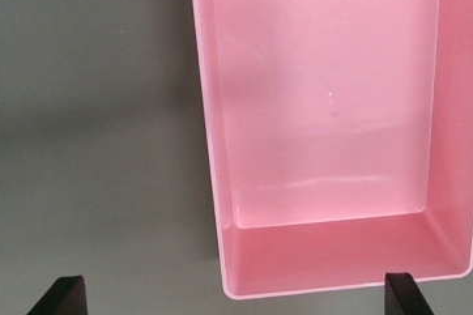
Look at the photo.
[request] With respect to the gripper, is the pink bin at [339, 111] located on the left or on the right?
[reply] Right
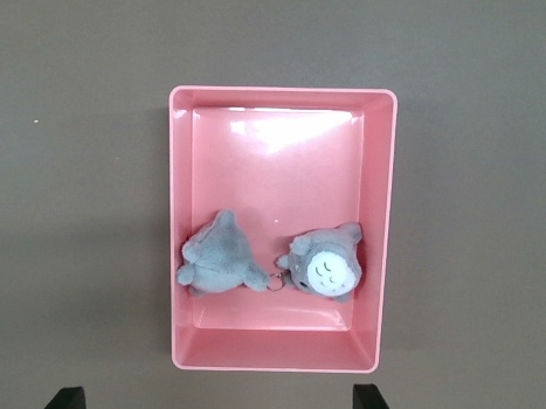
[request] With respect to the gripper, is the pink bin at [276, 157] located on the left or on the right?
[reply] Right
